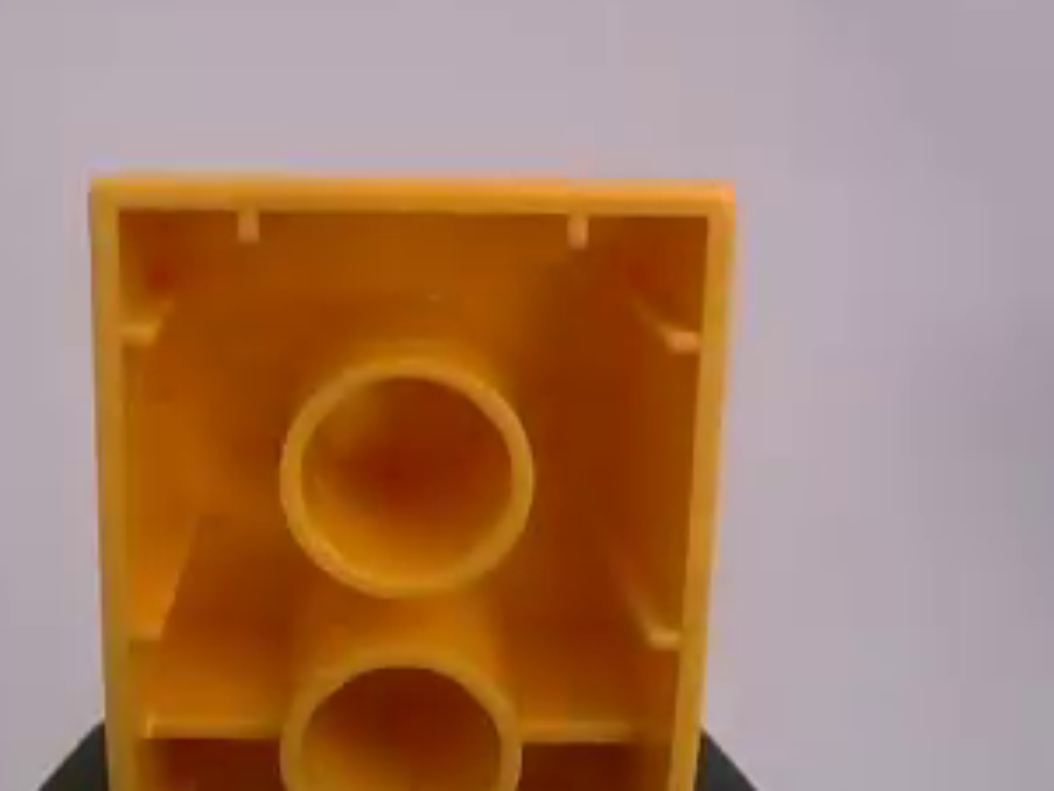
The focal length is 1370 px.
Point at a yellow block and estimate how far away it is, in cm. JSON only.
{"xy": [400, 278], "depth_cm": 7.7}
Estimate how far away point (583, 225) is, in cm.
7.3
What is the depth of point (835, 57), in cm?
46.2
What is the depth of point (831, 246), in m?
0.406
